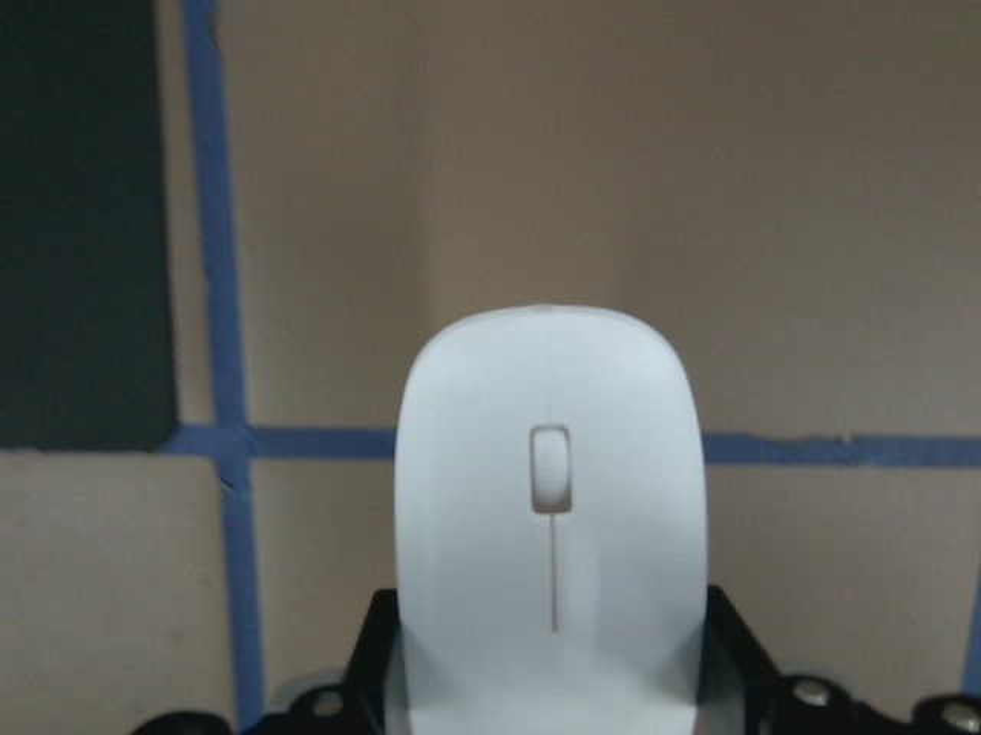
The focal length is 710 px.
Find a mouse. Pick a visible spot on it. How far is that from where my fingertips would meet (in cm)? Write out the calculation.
Where the fingertips would meet: at (546, 623), depth ≈ 16.0 cm
Mouse: at (549, 466), depth ≈ 13.5 cm
Forward = object depth − fingertip depth = 13.5 − 16.0 = -2.5 cm
Right of the fingertips ≈ -0.1 cm
Down from the fingertips ≈ -3.9 cm
Straight-line distance = √(forward² + right² + down²) = √((-2.5)² + (-0.1)² + (-3.9)²) = 4.6 cm
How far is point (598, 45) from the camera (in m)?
0.190
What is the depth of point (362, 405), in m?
0.210
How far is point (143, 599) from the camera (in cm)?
22.2
